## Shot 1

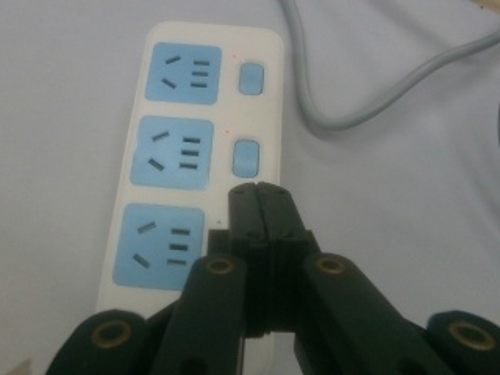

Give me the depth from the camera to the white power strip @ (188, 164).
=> Approximately 5.9 inches.
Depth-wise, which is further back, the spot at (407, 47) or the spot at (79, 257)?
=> It's the spot at (407, 47).
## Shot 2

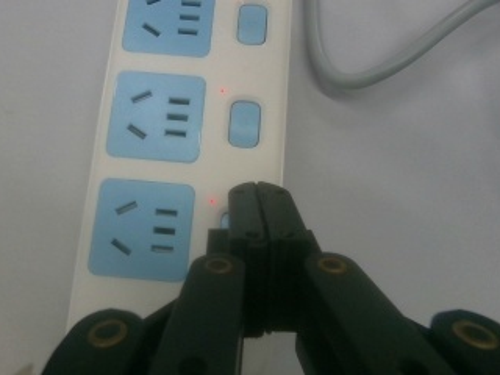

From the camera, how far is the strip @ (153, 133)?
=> The camera is 4.8 inches from the strip @ (153, 133).
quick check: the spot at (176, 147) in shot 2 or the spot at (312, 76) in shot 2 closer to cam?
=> It's the spot at (176, 147) in shot 2.
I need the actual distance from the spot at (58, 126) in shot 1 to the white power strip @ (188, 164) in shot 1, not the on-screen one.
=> 3.4 inches or so.
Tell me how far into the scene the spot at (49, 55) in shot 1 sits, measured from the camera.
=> Close to 7.6 inches.
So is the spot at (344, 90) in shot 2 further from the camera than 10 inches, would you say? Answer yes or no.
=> No.
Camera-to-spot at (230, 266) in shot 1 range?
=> Its depth is about 2.8 inches.
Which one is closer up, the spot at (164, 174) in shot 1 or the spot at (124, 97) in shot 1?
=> Going with the spot at (164, 174) in shot 1.
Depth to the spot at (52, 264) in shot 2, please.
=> Estimated at 5.5 inches.
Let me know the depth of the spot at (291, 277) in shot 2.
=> Around 3.1 inches.
